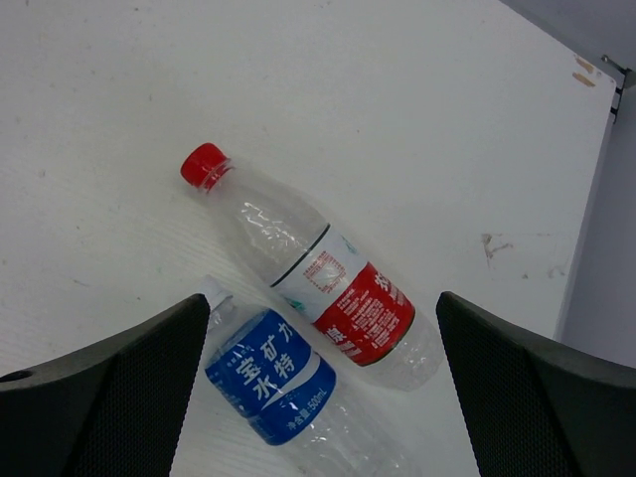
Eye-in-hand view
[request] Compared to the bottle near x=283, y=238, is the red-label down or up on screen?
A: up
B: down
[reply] B: down
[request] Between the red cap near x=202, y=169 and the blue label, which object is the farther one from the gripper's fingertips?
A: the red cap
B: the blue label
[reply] A: the red cap
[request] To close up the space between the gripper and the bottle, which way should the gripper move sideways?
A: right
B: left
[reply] B: left
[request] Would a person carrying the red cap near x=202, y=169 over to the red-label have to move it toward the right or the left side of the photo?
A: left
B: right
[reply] B: right
